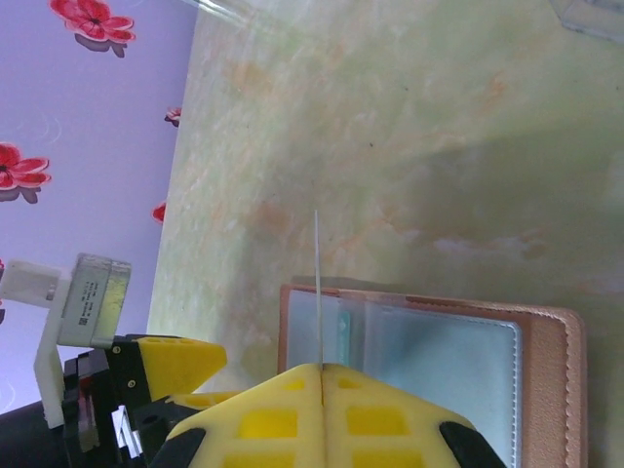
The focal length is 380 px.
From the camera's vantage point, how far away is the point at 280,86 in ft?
0.967

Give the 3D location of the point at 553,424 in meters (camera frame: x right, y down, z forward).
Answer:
(0.066, 0.052, 0.103)

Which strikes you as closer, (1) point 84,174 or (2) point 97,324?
(2) point 97,324

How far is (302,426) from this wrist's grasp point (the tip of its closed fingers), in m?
0.028

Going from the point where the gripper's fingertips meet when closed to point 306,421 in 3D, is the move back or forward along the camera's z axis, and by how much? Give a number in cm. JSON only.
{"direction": "back", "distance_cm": 2.7}

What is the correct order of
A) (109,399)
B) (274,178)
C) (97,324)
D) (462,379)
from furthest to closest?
(274,178), (109,399), (97,324), (462,379)

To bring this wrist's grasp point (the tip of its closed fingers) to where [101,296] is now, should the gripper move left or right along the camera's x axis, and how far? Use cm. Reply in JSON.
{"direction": "left", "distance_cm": 10.4}

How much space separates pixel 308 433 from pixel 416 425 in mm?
18

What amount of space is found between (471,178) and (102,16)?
2.331 feet

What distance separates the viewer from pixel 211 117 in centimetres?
44.9

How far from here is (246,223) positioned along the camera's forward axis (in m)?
0.310

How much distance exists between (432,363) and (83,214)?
62.1cm

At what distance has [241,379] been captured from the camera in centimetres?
27.3

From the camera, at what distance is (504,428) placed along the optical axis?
0.114m

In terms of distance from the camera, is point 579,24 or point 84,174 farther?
point 84,174

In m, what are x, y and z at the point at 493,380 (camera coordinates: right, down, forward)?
(0.056, 0.046, 0.118)

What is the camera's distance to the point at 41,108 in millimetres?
569

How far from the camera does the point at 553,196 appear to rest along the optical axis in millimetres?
113

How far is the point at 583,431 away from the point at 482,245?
0.194 feet

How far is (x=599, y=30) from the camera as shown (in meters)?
0.110

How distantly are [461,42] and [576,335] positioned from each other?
0.117 metres

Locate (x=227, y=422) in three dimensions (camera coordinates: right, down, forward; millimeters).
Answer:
(-15, 33, 66)

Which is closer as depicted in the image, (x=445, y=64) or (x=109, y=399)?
(x=445, y=64)

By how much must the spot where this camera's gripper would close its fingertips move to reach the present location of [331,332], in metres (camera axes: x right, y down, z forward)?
(0.006, 0.010, 0.086)

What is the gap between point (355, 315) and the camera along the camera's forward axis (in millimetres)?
169

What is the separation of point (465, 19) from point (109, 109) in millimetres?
625

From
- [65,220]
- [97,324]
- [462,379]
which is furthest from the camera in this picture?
[65,220]
